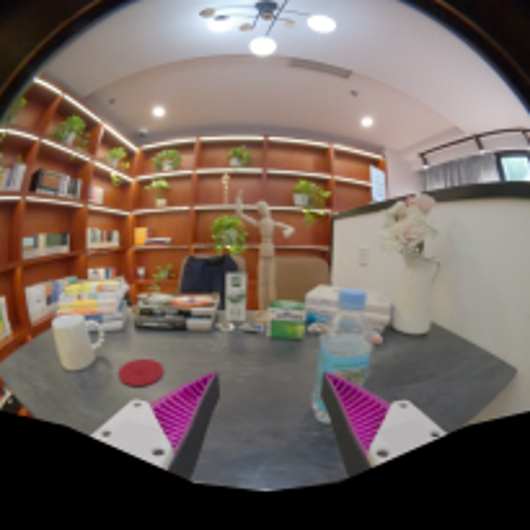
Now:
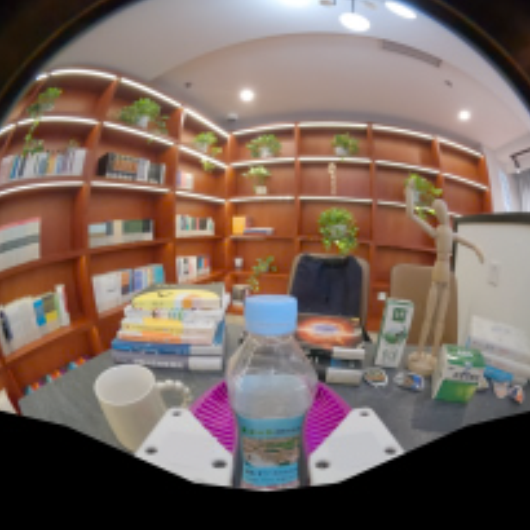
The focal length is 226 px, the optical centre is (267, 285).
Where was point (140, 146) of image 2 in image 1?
[64, 161]
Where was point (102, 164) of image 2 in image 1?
[34, 179]
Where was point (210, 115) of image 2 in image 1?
[124, 130]
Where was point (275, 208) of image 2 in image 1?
[173, 218]
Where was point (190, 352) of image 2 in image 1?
[102, 320]
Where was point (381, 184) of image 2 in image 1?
[271, 192]
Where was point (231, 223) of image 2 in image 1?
[134, 234]
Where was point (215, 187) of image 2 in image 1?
[121, 200]
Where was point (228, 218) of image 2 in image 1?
[131, 230]
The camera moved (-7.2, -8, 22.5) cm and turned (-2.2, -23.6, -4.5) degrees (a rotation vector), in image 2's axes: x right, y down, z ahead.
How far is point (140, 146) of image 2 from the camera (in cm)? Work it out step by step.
Same point in image 1: (64, 161)
Lens distortion: too large to triangulate
Depth ≈ 138.8 cm
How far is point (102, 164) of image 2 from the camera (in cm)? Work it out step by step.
Same point in image 1: (34, 179)
Lens distortion: too large to triangulate
Depth ≈ 106.4 cm
